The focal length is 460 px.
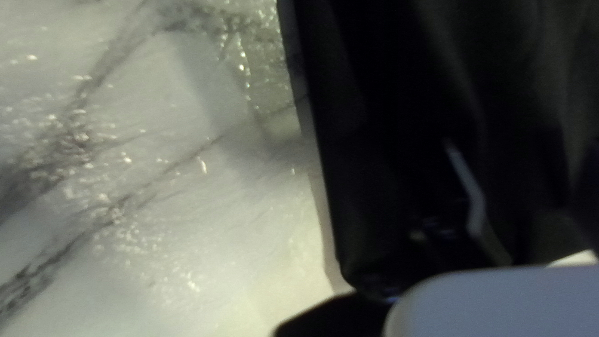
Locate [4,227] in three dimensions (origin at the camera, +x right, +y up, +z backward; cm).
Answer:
(-7.5, -1.5, -12.4)

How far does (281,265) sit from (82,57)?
0.09 m

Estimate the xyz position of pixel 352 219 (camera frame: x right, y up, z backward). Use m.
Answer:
(0.019, -0.018, -0.164)

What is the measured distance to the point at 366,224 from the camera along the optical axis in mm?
166

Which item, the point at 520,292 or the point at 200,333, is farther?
the point at 200,333

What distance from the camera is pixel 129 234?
0.14m

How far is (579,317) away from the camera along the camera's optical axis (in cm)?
7.1

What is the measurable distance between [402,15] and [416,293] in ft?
0.29

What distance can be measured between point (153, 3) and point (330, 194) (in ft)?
0.26

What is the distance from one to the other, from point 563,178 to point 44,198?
0.18 m

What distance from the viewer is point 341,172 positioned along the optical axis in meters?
0.16

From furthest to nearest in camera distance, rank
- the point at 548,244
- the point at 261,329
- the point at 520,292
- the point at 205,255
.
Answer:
1. the point at 548,244
2. the point at 261,329
3. the point at 205,255
4. the point at 520,292

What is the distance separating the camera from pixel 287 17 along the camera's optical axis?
136 mm

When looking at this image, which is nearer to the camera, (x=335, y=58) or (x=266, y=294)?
(x=335, y=58)

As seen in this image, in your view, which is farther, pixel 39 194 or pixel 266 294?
pixel 266 294

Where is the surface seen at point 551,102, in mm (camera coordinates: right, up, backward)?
(94, 24, -171)

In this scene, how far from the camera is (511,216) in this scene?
185mm

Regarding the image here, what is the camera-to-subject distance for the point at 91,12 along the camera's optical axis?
11.6cm

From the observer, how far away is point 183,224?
0.14m

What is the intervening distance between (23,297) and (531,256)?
18.3 centimetres

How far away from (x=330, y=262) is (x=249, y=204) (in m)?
0.04

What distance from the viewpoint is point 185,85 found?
131 millimetres

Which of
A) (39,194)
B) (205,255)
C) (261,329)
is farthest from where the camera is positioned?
(261,329)
